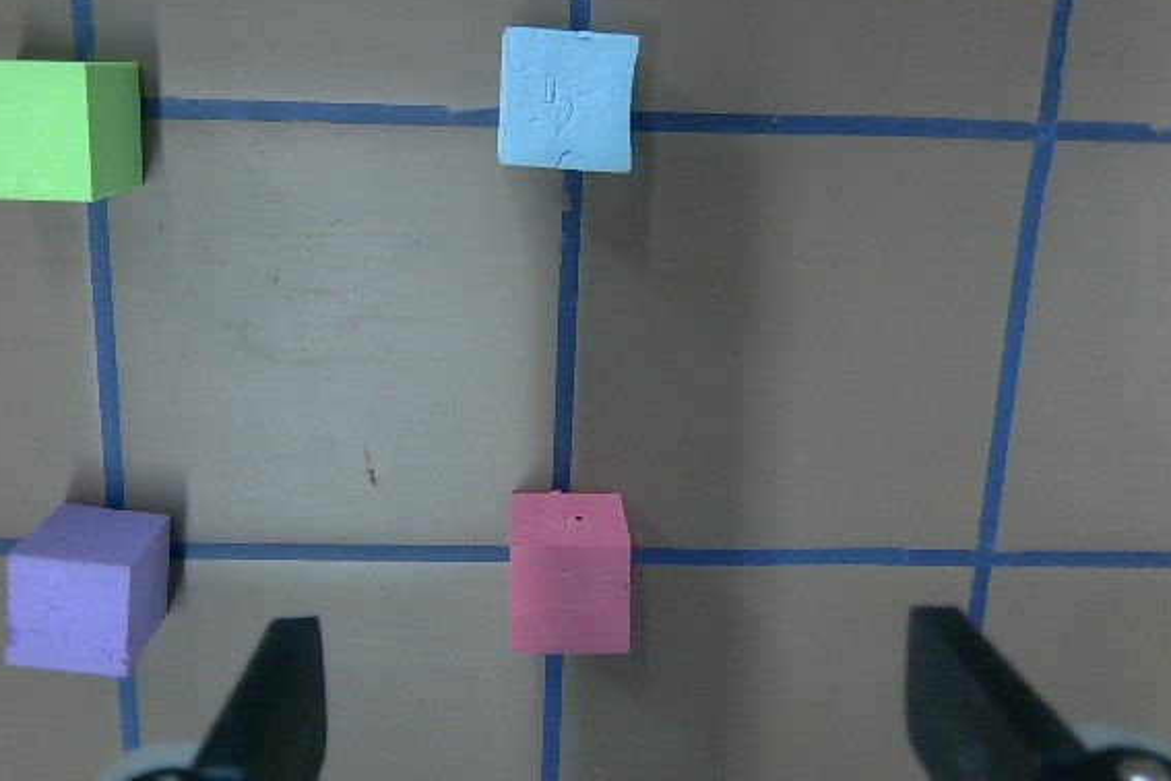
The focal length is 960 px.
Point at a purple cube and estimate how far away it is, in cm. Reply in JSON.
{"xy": [85, 575], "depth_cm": 46.0}
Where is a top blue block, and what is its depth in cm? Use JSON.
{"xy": [566, 79], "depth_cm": 41.8}
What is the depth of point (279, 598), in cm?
53.1
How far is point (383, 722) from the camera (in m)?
0.55
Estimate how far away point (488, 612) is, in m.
0.54
